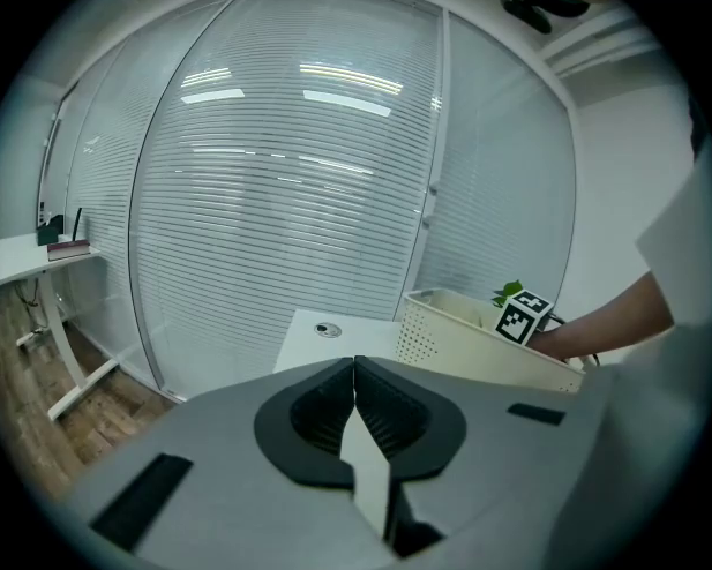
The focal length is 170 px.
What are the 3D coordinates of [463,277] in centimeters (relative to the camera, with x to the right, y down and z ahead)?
(38.6, -2.5, 56.9)

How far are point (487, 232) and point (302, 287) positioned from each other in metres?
0.67

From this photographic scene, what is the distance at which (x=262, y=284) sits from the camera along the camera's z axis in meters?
0.49

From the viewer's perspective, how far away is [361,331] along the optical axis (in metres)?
0.43

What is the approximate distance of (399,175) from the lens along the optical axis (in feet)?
1.48

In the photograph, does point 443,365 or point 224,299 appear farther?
point 224,299

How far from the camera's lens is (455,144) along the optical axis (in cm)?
43.5

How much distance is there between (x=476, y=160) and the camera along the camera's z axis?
456mm

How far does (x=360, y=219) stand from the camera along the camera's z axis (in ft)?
1.56

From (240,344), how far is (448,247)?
786 mm

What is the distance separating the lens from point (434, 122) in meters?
0.41

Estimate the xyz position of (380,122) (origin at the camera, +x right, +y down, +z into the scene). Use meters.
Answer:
(0.073, -0.481, 0.397)

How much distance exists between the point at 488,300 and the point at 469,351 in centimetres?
54.3

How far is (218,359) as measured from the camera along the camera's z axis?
1.770 feet

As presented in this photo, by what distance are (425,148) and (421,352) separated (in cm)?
57.1

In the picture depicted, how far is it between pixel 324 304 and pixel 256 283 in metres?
0.22

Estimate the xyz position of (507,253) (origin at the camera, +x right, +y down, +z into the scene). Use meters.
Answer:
(0.614, -0.123, 0.569)

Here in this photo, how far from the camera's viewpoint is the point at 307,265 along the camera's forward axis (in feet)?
1.61

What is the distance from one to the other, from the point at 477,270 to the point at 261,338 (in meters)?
0.80

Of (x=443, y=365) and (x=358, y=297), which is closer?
(x=443, y=365)

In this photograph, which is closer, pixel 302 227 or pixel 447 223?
pixel 302 227
